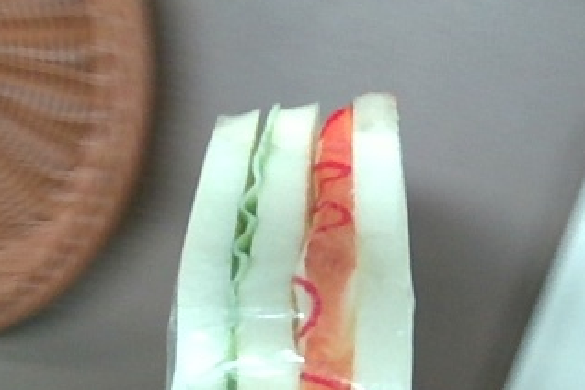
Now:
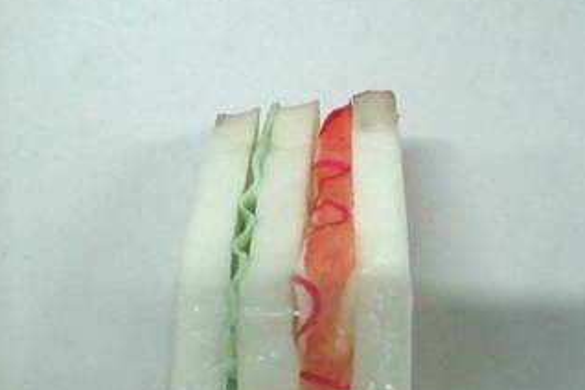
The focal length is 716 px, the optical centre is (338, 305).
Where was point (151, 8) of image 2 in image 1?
out of view
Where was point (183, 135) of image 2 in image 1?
out of view
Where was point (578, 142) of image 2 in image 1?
out of view
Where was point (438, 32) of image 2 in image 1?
out of view
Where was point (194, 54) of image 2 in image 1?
out of view
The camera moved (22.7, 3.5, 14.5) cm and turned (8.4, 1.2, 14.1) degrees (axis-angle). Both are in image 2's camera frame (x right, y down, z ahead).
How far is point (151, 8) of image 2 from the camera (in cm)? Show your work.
In image 1: out of view, so can't triangulate
Estimated depth ≈ 21.6 cm
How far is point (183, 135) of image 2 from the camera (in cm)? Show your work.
In image 1: out of view, so can't triangulate
Estimated depth ≈ 22.2 cm
